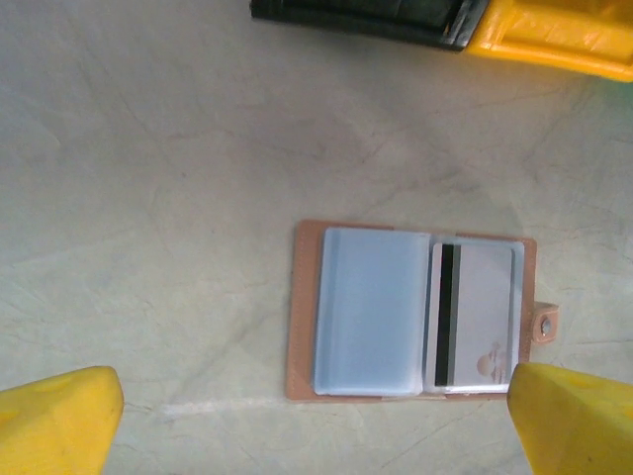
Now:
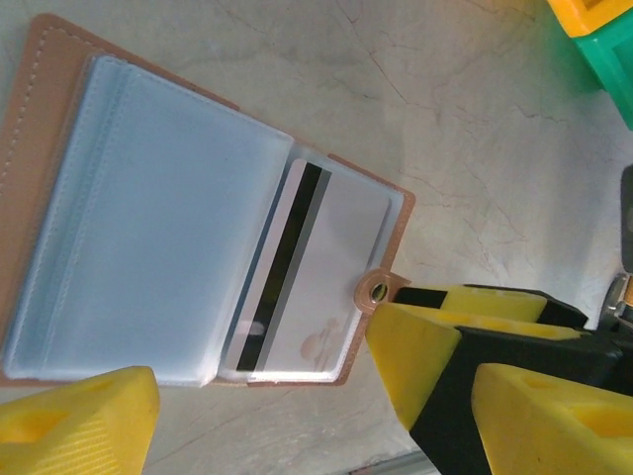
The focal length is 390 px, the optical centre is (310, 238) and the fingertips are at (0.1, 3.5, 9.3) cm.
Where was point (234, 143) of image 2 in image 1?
[397, 248]
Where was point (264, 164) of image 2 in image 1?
[416, 254]
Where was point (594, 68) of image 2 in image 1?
out of view
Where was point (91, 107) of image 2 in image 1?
[327, 254]
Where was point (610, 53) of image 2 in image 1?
out of view
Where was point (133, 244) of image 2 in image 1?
[359, 316]
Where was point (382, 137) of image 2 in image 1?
[493, 208]
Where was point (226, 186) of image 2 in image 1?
[399, 273]
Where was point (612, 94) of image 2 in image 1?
out of view
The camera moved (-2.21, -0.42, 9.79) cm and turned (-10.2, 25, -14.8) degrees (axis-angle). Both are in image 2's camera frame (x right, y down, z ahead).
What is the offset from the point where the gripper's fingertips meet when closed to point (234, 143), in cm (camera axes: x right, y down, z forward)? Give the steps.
Match in image 1: (397, 248)
Lens distortion: small
With the camera's turn undone = (397, 248) rotated by (10.2, -25, 14.8) degrees = (229, 178)
Disparity in y = 178 - 143 = 35 px
Pixels from centre = 178 - 238 = -60 px
Depth = (focal length · move down - pixels from centre · move ahead) / disparity = (390 · (-0.42) - (-60) · 9.79) / 35 = (-163.8 - (-587.4)) / 35 = 423.6 / 35 = 12.1 cm
Right of the camera = (x - centre x) · depth / focal length = (234 - 310) · 12.1 / 390 = -2.4 cm
Down from the camera = (y - centre y) · depth / focal length = (143 - 238) · 12.1 / 390 = -2.9 cm
Offset = (right, down, depth) - fingertips = (-2.4, -2.9, 12.1) - (0.1, 3.5, 9.3) = (-2.5, -6.4, 2.8) cm
Would closing now pinch that exact spot? no
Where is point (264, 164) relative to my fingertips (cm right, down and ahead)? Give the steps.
Match in image 1: (416, 254)
Lens distortion: small
With the camera's turn undone = (416, 254) rotated by (10.2, -25, 14.8) degrees = (246, 188)
Disparity in y = 188 - 164 = 24 px
Pixels from centre = 188 - 238 = -50 px
Depth = (focal length · move down - pixels from centre · move ahead) / disparity = (390 · (-0.42) - (-50) · 9.79) / 24 = (-163.8 - (-489.5)) / 24 = 325.7 / 24 = 13.6 cm
Right of the camera = (x - centre x) · depth / focal length = (264 - 310) · 13.6 / 390 = -1.6 cm
Down from the camera = (y - centre y) · depth / focal length = (164 - 238) · 13.6 / 390 = -2.6 cm
Offset = (right, down, depth) - fingertips = (-1.6, -2.6, 13.6) - (0.1, 3.5, 9.3) = (-1.7, -6.1, 4.3) cm
Would closing now pinch that exact spot? no
